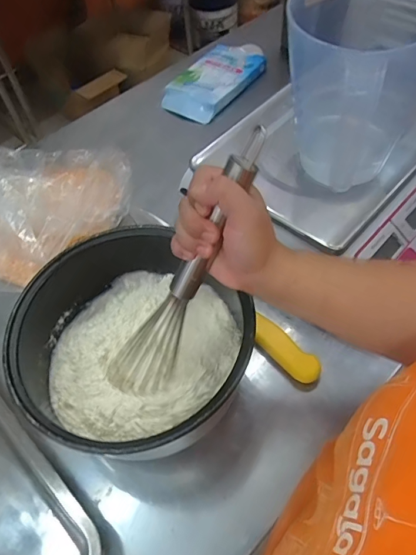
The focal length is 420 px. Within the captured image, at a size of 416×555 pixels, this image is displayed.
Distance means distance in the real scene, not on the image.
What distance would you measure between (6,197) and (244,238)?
0.36 metres

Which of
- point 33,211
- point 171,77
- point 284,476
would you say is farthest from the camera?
point 171,77

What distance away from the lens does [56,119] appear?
188.6 centimetres

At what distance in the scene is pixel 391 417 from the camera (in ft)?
0.81

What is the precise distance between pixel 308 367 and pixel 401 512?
0.27 m

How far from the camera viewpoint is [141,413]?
415 millimetres

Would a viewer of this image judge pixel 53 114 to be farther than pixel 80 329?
Yes

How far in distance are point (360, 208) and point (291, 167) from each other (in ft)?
0.32

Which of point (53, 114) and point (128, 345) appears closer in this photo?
point (128, 345)

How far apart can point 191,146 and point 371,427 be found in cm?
61.5

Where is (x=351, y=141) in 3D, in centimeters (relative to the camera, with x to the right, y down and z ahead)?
(16.9, -16.0, 49.4)

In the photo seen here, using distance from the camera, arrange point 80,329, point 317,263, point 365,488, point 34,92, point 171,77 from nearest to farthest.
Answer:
point 365,488 → point 317,263 → point 80,329 → point 171,77 → point 34,92

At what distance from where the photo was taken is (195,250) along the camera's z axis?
0.34 m

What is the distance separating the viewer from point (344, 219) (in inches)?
20.13

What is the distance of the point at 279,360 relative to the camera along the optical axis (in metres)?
0.48

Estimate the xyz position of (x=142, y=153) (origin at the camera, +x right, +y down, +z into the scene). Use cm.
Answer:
(-11.4, -21.6, 73.3)

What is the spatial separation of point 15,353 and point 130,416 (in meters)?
0.12

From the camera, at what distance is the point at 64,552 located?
40.4 cm

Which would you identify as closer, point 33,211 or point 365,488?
point 365,488

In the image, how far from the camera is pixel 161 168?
0.74m

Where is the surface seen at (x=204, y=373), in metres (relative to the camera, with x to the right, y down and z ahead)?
(-0.003, 0.100, 0.441)

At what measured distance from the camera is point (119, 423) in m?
0.41

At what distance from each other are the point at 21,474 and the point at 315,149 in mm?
494
